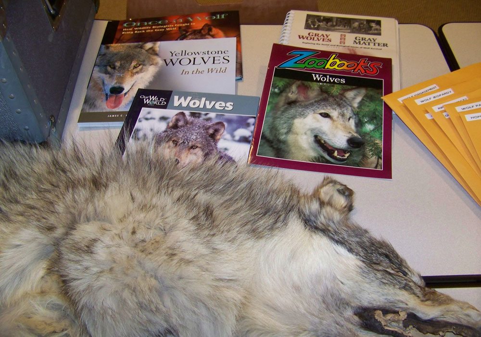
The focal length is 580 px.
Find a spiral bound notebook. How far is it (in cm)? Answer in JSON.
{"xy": [345, 35], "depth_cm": 105.8}
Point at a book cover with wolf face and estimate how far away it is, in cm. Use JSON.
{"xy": [325, 113], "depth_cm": 95.0}
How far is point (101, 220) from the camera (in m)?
0.744
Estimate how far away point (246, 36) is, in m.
1.089
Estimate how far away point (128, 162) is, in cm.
80.6
